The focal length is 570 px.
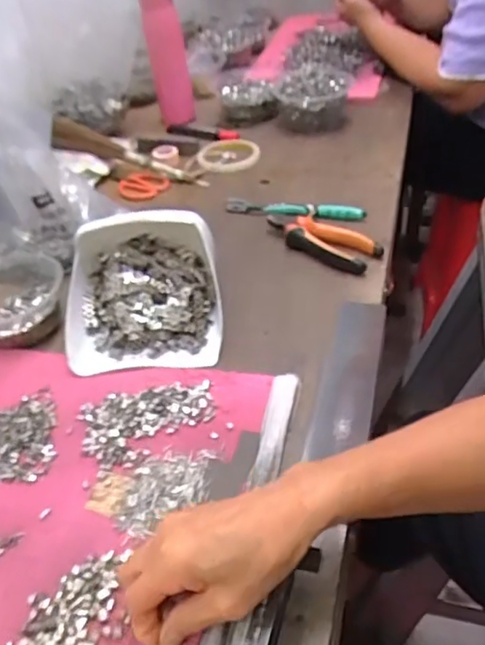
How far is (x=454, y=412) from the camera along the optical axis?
0.379 metres

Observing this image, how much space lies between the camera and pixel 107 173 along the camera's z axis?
2.920 feet

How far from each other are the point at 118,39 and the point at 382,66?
1.675 feet

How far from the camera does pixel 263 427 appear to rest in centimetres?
47.6

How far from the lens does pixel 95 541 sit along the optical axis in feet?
1.353

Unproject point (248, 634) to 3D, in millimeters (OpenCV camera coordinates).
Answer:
(3, 186, 337)

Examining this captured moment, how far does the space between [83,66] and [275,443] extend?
929 mm

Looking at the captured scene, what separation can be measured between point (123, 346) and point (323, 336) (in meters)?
0.197

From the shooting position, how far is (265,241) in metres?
0.704

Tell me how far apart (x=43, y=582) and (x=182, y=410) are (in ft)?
0.547

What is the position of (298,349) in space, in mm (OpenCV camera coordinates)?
(55, 26, 560)

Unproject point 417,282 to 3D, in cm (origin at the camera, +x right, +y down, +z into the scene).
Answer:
(51.8, -11.9, 168.2)

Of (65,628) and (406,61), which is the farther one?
(406,61)

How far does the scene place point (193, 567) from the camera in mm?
316

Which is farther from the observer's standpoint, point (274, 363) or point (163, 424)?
point (274, 363)

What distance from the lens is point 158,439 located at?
47.3cm

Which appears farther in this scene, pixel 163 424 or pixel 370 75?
pixel 370 75

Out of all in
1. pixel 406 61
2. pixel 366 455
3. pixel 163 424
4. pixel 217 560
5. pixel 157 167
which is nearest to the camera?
pixel 217 560

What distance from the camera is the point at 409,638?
37.37 inches

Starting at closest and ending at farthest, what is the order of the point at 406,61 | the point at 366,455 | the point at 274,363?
the point at 366,455
the point at 274,363
the point at 406,61

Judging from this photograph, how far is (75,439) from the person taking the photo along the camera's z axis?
0.488 meters

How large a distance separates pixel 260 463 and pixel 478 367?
69.5cm

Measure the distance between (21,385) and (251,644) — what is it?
325 millimetres
